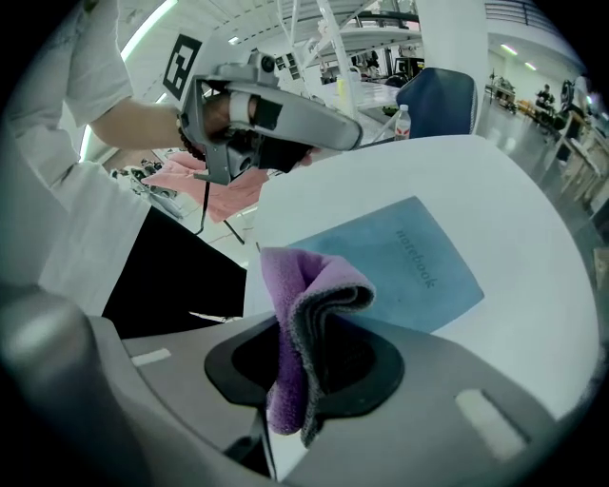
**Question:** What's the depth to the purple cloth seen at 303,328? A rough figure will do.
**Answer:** approximately 0.09 metres

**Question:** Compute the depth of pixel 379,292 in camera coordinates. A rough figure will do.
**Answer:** approximately 0.13 metres

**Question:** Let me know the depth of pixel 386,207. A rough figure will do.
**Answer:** approximately 0.18 metres

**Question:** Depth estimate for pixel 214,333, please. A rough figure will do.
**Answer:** approximately 0.06 metres

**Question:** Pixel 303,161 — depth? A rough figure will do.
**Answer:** approximately 0.15 metres

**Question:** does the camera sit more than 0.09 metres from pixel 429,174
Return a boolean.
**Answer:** true

